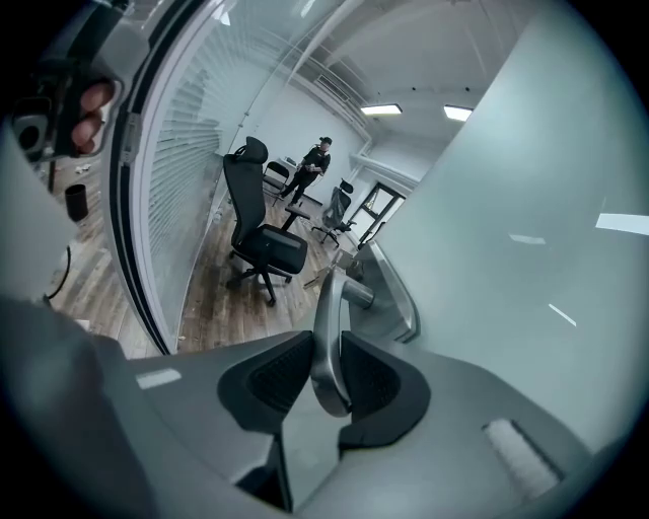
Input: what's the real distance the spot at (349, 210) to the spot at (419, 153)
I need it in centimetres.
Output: about 215.9 centimetres
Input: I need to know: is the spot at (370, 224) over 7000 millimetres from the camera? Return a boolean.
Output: false
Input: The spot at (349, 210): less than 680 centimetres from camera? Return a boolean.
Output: true
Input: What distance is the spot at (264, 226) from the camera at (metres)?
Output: about 1.235 metres
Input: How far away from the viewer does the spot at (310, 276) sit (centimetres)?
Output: about 178.5 centimetres
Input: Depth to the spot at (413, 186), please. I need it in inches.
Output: about 103.4 inches
